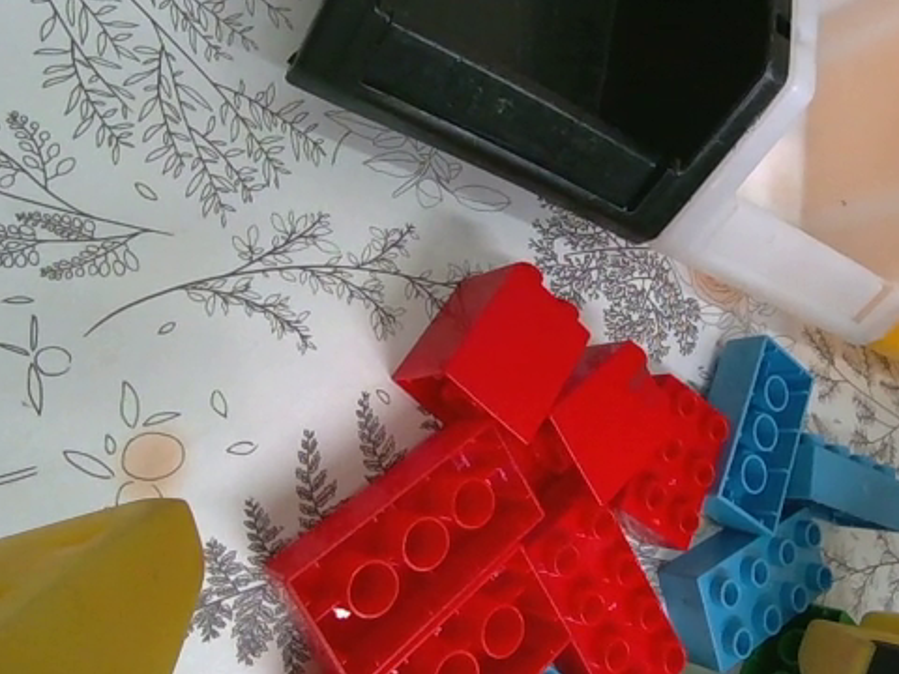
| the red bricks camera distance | 7 inches |
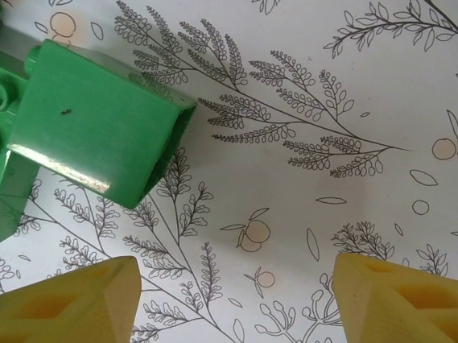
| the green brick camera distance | 3 inches |
